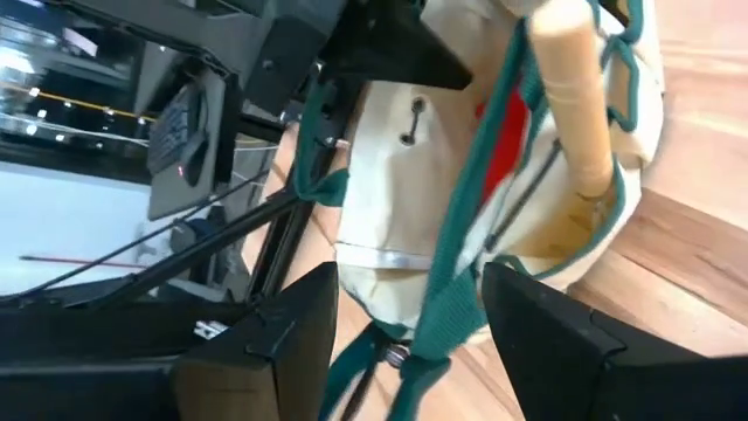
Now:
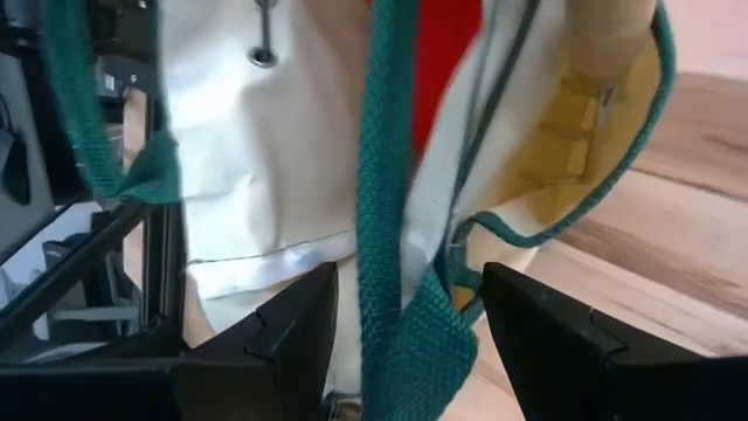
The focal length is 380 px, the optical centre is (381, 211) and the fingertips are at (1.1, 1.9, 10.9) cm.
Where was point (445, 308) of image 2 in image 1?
[474, 288]
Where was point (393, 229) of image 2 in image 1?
[456, 248]
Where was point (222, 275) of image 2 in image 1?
[352, 253]
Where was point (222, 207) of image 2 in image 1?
[363, 215]
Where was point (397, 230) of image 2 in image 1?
[458, 249]
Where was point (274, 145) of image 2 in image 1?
[399, 189]
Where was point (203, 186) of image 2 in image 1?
[356, 203]
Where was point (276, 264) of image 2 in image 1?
[381, 257]
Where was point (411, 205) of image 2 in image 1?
[468, 237]
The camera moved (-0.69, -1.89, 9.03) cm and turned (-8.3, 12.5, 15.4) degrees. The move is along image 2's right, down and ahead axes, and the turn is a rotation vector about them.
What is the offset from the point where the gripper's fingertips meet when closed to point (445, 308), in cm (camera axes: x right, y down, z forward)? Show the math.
Match in image 1: (474, 288)
Lens distortion: small
With the camera's turn undone = (474, 288) rotated by (8.3, -12.5, -15.4) degrees = (398, 216)
Shift in y = 216 - 308 = -92 px
Pixels from centre = 216 - 211 = 5 px
Depth = (focal length × move down - pixels from centre × move ahead) / shift = (380 × (-1.89) - 5 × 9.03) / (-92) = (-718.2 - 45.15) / (-92) = -763.35 / (-92) = 8.3 cm
Right of the camera = (x - centre x) × depth / focal length = (445 - 381) × 8.3 / 380 = 1.4 cm
Down from the camera = (y - centre y) × depth / focal length = (308 - 211) × 8.3 / 380 = 2.1 cm
Offset = (right, down, depth) - fingertips = (1.4, 2.1, 8.3) - (1.1, 1.9, 10.9) = (0.3, 0.2, -2.6) cm
Would closing now pinch that exact spot? maybe
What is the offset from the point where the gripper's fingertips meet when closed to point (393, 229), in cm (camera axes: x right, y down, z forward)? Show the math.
Match in image 1: (456, 248)
Lens distortion: small
With the camera's turn undone = (456, 248) rotated by (8.3, -12.5, -15.4) degrees = (373, 183)
Shift in y = 183 - 229 = -46 px
Pixels from centre = 183 - 211 = -28 px
Depth = (focal length × move down - pixels from centre × move ahead) / shift = (380 × (-1.89) - (-28) × 9.03) / (-46) = (-718.2 - (-252.84)) / (-46) = -465.36 / (-46) = 10.1 cm
Right of the camera = (x - centre x) × depth / focal length = (393 - 381) × 10.1 / 380 = 0.3 cm
Down from the camera = (y - centre y) × depth / focal length = (229 - 211) × 10.1 / 380 = 0.5 cm
Offset = (right, down, depth) - fingertips = (0.3, 0.5, 10.1) - (1.1, 1.9, 10.9) = (-0.8, -1.4, -0.8) cm
Would closing now pinch that exact spot? maybe
